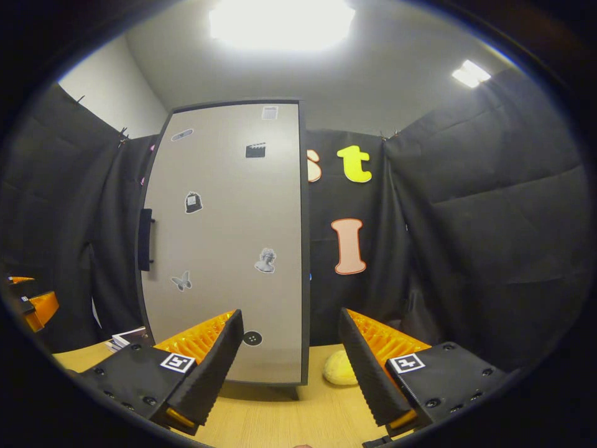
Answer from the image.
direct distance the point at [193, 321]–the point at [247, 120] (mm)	546
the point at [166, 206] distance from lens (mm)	367
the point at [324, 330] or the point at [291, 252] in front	point at [291, 252]
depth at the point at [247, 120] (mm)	421
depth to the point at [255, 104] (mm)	436
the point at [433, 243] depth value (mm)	655
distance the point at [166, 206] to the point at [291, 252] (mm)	298
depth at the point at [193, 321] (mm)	332
